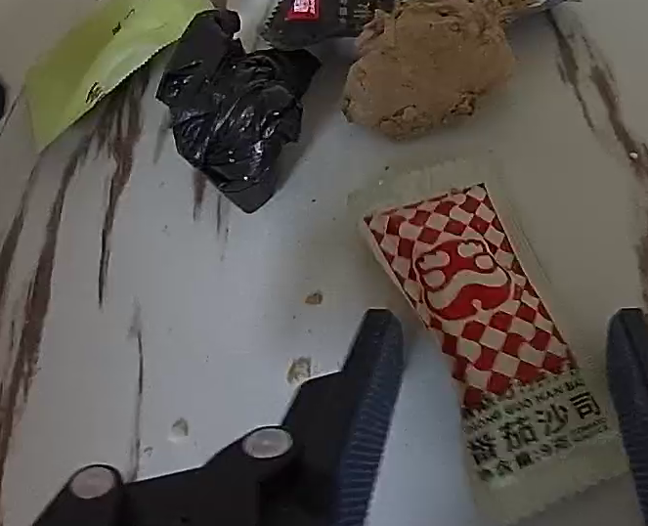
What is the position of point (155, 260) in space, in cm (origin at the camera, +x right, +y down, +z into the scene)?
(-4.7, 0.0, 16.3)

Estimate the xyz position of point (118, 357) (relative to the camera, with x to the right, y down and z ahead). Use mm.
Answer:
(-55, 25, 152)

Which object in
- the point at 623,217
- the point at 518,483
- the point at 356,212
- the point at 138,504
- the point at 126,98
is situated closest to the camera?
the point at 138,504

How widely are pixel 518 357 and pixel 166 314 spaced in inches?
3.44

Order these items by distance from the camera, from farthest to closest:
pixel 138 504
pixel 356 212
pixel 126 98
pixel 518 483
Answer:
pixel 126 98 → pixel 356 212 → pixel 518 483 → pixel 138 504

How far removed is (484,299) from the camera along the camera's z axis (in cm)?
12.8

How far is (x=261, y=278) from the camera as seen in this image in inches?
5.97

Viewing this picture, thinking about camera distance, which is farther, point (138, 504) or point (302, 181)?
point (302, 181)

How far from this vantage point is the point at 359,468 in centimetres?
9.0

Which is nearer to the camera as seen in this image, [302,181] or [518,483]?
[518,483]

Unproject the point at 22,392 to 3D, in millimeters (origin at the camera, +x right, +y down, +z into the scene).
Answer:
(-87, 38, 154)

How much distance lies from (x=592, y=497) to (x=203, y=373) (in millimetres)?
90

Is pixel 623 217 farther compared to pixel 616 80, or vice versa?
pixel 616 80

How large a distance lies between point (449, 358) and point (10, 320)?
13.0 centimetres

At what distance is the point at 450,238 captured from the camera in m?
0.137

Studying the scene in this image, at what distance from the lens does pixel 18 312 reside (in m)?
0.168

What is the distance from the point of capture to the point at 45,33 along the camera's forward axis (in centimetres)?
24.4

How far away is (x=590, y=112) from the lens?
151mm

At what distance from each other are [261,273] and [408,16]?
76 millimetres

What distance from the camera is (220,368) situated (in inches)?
5.62

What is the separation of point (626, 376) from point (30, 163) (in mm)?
196

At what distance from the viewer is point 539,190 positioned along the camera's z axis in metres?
0.144

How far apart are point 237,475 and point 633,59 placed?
0.156 meters
